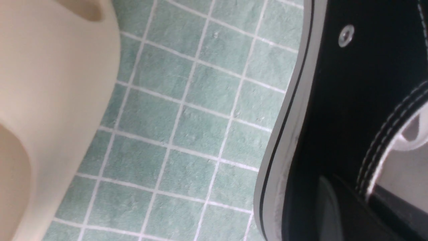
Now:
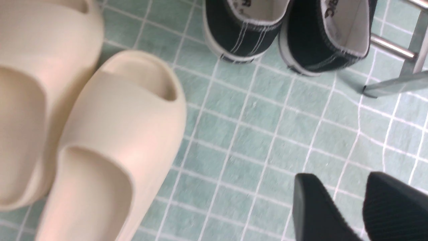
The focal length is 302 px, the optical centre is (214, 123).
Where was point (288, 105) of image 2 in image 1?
[259, 36]
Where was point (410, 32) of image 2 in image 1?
out of view
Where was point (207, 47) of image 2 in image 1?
out of view
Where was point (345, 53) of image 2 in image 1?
out of view
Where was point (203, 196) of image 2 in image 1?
[148, 166]
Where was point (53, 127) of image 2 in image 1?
out of view
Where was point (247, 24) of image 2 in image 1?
out of view
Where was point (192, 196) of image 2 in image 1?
[132, 168]
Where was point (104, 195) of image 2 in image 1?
out of view
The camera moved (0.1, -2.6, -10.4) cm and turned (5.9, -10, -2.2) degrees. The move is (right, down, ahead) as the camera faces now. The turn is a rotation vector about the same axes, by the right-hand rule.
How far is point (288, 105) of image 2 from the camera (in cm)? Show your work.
Same point in image 1: (259, 36)
Lens distortion: small
Corrected for the turn = (259, 36) rotated by (-5.9, 10, 2.2) degrees = (316, 69)
Disparity in y = 69 - 105 = -36 px
Pixels from centre = 69 - 123 = -54 px
Depth = (focal length * move down - pixels from centre * move ahead) / disparity = (302 * (-2.6) - (-54) * (-10.4)) / (-36) = (-785.2 - 561.6) / (-36) = -1346.8 / (-36) = 37.4 cm
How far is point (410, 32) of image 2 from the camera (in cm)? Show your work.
Same point in image 1: out of view, so can't triangulate
Depth: about 39.9 cm
